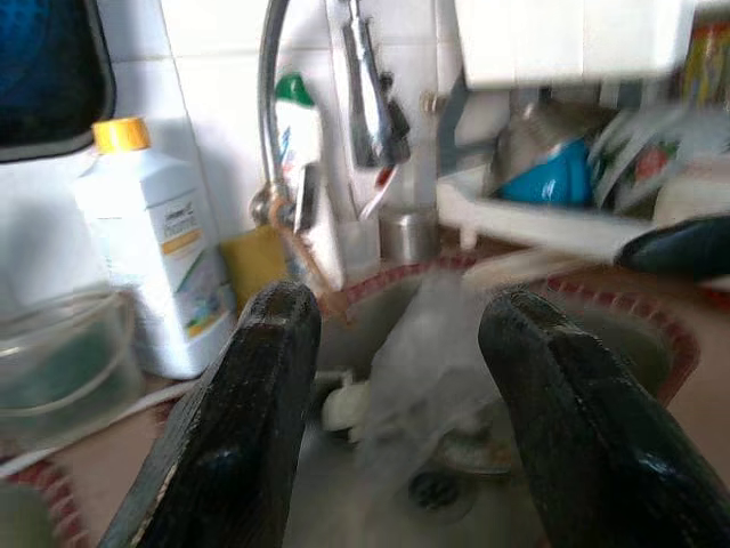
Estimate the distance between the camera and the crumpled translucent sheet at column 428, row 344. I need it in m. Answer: About 0.539 m.
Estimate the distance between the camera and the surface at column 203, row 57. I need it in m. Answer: About 0.459 m.
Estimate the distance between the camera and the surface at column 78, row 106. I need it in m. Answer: About 0.362 m.
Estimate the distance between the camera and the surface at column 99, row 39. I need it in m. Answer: About 0.367 m.
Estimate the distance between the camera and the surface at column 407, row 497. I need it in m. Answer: About 0.474 m.
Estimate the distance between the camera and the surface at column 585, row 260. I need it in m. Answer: About 0.527 m.
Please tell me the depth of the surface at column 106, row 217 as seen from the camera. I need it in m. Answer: About 0.371 m.
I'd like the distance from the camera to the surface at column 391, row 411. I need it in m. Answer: About 0.498 m.
